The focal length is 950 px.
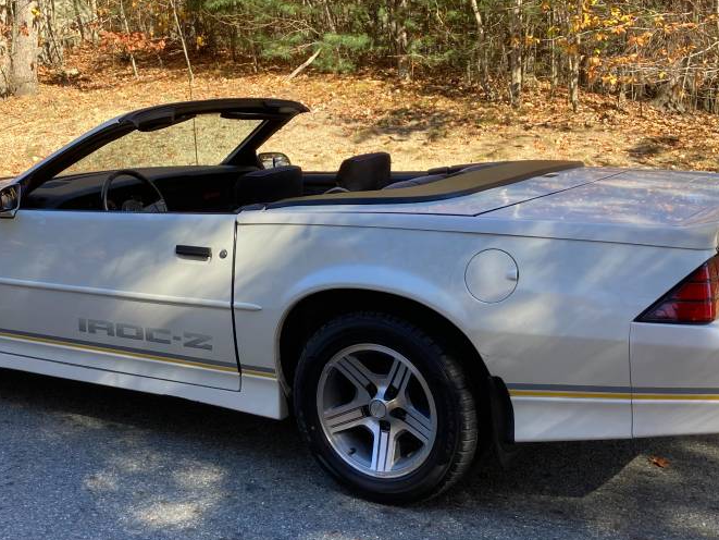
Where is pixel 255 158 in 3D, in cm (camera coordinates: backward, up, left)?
(-542, 64, 60)

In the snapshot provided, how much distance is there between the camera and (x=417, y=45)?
56.4 ft

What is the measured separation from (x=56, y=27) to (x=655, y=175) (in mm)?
21127

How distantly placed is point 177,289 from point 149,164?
1053 mm

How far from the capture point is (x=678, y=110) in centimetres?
1520

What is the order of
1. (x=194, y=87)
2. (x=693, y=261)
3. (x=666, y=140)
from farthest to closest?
1. (x=194, y=87)
2. (x=666, y=140)
3. (x=693, y=261)

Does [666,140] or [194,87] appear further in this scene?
[194,87]

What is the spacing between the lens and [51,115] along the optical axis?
59.5 feet

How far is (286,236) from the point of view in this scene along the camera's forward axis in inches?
147

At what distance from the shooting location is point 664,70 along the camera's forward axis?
1398 cm

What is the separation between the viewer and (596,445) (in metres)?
4.31

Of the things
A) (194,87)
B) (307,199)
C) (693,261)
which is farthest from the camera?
(194,87)

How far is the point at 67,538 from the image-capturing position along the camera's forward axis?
341 centimetres

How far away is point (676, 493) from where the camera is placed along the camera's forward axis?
12.4ft

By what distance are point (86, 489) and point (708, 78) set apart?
1305 centimetres

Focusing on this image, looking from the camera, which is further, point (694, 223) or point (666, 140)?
point (666, 140)

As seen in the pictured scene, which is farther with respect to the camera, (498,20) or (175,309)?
(498,20)

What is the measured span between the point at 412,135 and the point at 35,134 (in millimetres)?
7056

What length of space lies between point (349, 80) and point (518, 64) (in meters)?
3.68

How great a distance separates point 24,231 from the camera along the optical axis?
4.47 m

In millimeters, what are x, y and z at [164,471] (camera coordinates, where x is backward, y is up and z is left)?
(-4031, -878, 847)

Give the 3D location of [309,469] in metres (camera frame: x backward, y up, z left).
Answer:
(-4.07, -0.87, 0.22)

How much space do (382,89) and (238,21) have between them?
3.53m
